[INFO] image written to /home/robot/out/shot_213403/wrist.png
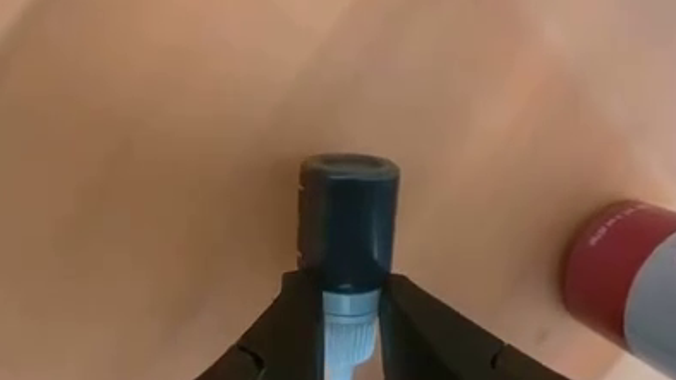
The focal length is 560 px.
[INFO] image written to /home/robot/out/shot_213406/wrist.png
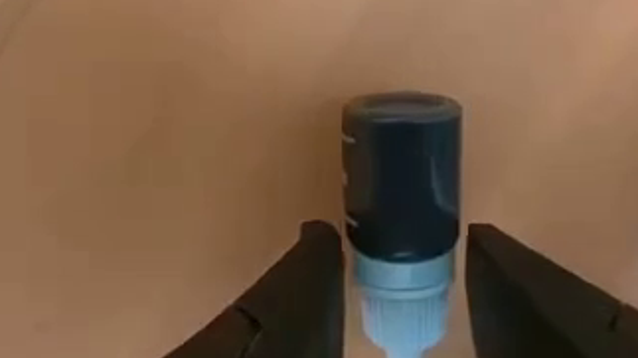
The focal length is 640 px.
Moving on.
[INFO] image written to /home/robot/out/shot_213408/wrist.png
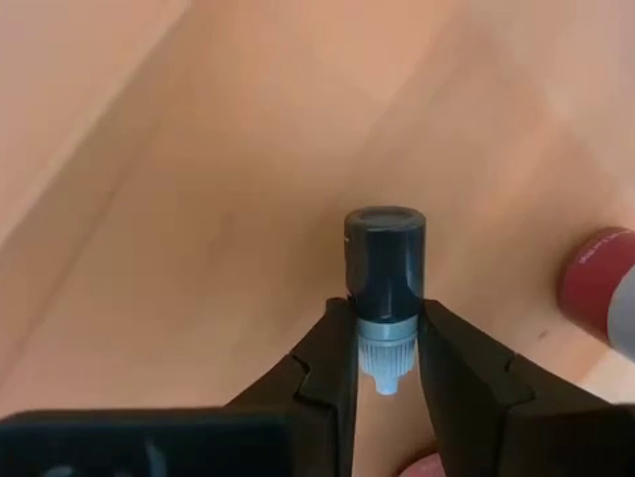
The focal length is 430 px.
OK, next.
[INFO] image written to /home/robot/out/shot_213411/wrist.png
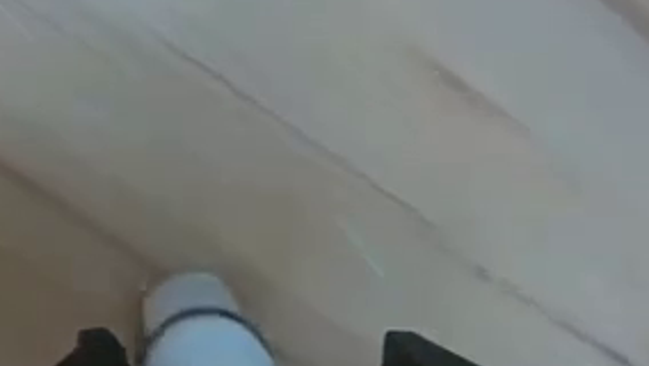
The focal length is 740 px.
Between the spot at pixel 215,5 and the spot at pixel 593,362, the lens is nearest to the spot at pixel 215,5.
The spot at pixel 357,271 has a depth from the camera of 12.9 centimeters.
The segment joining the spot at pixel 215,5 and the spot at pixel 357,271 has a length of 5.0 centimeters.
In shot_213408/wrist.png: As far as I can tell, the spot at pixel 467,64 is 10.9 centimeters from the camera.
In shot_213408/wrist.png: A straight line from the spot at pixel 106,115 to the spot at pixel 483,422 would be 9.7 centimeters long.
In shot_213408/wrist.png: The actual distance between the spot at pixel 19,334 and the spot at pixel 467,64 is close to 12.9 centimeters.
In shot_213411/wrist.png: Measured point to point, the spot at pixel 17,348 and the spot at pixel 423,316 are 7.0 centimeters apart.
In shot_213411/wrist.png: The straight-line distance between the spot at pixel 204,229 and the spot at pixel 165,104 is 2.1 centimeters.
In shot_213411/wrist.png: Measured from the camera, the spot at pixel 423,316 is 13.3 centimeters away.
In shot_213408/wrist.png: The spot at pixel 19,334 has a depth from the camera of 10.7 centimeters.
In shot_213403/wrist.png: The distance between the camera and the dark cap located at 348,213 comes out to 9.4 centimeters.
